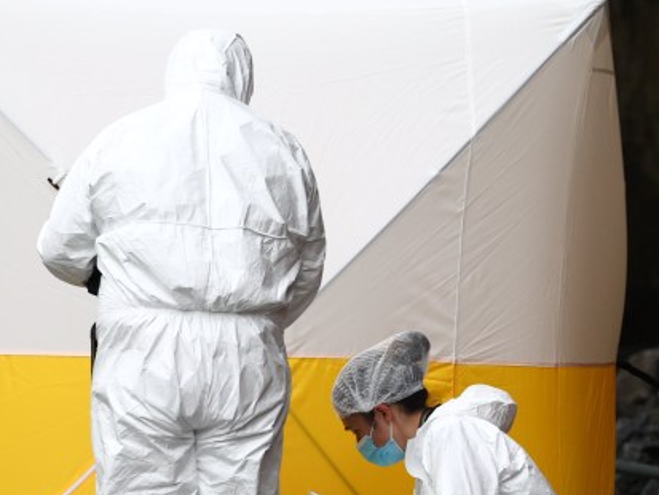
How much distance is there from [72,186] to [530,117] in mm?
2417

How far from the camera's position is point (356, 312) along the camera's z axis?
531 inches

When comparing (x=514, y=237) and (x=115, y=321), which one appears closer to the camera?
(x=115, y=321)

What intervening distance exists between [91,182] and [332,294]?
1979mm

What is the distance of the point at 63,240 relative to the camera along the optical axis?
38.1 feet

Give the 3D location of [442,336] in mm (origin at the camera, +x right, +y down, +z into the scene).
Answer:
(312, 244, 13527)

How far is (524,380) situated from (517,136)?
0.68 m

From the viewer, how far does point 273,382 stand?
1167 centimetres

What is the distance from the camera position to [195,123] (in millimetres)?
11642

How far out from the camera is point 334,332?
44.2ft

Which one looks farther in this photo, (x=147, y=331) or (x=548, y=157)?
(x=548, y=157)

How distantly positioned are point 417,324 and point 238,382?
2.13 m

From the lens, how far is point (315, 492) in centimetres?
1348

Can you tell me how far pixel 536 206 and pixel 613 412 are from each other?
907 millimetres

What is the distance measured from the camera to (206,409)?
11.4m

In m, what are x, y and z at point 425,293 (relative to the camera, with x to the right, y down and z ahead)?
(0.26, 0.13, 13.54)

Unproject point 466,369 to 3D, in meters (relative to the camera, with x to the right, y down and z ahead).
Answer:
(0.38, 0.34, 13.59)

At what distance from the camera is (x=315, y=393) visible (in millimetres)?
13480

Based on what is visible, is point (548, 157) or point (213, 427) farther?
point (548, 157)

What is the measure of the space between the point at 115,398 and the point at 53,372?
1.80 metres

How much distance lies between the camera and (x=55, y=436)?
13.2 m
